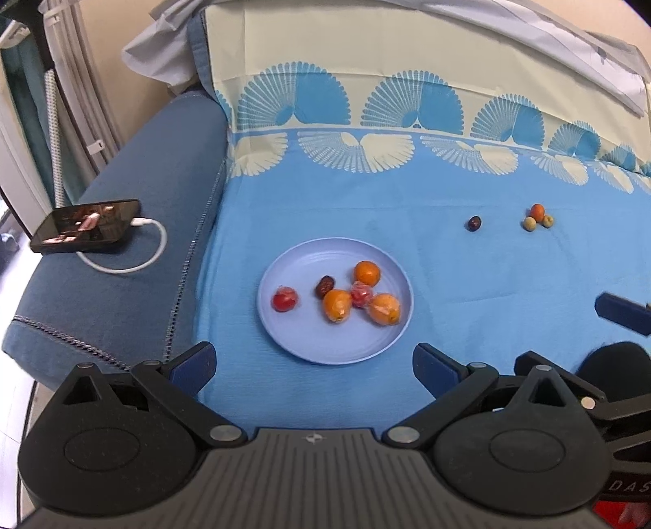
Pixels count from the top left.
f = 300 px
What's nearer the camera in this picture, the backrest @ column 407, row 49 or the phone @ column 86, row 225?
The phone.

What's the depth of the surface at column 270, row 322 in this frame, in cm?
37.0 centimeters.

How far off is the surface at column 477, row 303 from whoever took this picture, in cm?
38.8 centimeters.

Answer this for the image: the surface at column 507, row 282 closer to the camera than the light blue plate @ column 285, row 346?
No.

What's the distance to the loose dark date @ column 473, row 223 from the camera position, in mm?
474 millimeters.

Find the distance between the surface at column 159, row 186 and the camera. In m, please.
0.375 meters.

